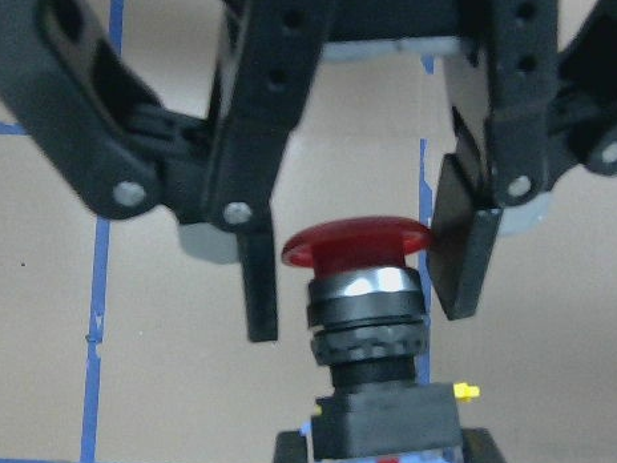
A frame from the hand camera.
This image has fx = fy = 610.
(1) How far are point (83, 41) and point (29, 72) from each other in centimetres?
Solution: 1.5
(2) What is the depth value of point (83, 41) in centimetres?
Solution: 10.6
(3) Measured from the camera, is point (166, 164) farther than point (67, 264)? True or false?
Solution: False.
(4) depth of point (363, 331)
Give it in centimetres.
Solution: 13.6
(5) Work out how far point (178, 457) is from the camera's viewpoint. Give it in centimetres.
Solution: 44.0
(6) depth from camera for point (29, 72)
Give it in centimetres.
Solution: 9.4
